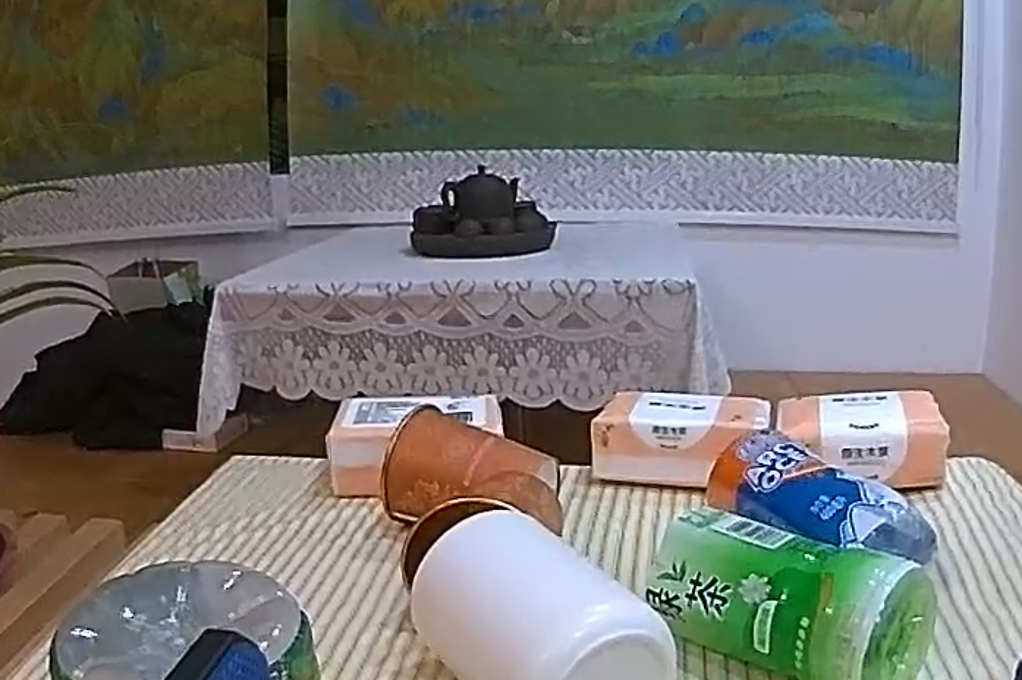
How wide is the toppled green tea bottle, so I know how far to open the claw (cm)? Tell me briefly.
Close to 5.9 centimeters.
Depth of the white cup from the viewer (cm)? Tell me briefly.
Looks like 31.2 centimeters.
